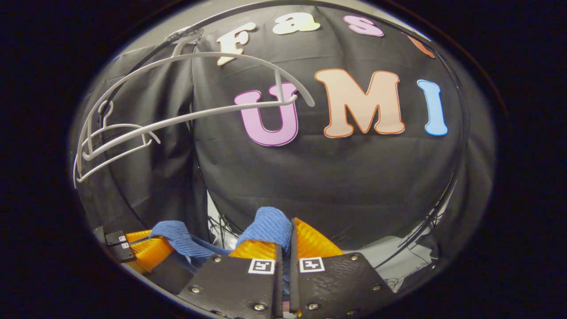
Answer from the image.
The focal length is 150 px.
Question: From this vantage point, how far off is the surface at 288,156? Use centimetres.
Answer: About 60.9 cm.

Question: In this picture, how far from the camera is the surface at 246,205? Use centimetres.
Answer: 80.6 cm or so.

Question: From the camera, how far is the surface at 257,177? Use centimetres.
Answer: I'd say 70.1 cm.

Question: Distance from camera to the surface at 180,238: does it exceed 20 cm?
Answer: no

